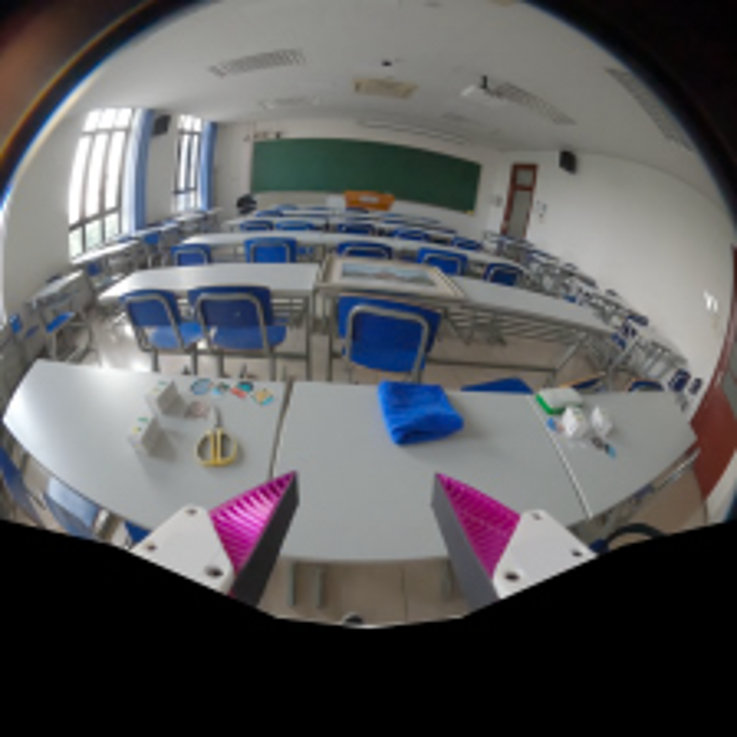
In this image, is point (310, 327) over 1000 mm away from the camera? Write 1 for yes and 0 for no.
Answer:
1
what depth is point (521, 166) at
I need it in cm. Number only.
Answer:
461.1
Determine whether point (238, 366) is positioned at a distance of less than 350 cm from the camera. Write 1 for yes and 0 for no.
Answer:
1
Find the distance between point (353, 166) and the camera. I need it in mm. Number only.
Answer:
5267
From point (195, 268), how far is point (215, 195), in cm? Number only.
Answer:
600.0
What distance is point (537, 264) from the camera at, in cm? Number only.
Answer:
359.5
